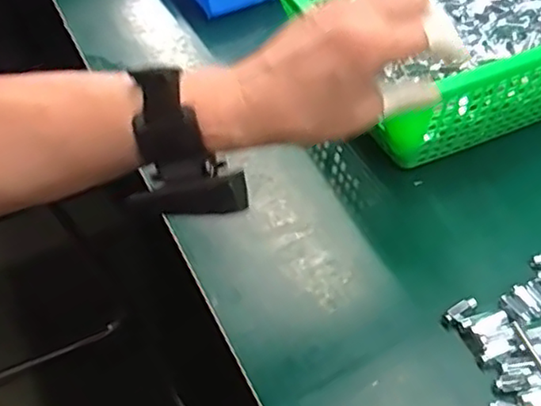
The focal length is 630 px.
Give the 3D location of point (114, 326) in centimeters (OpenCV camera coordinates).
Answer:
(-31.2, 25.7, 133.5)

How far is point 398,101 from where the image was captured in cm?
40.1

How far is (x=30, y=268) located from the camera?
1.436 m

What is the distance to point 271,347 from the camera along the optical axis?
0.454m

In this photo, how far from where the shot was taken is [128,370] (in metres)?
1.277

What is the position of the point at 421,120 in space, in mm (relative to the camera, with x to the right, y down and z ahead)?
(124, -67, 505)

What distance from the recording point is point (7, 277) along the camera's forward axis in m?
1.438

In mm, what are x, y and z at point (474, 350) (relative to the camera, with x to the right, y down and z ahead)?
(146, 105, 426)

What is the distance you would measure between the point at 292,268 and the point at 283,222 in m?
0.052

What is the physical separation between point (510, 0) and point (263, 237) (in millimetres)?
331

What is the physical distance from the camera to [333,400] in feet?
1.379

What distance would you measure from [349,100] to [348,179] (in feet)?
0.629

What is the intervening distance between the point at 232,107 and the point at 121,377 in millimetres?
1023

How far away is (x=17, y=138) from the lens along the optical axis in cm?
37.1

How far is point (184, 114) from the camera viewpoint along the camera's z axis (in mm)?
377

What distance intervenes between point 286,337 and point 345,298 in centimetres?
5.5

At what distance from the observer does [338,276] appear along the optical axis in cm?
48.9
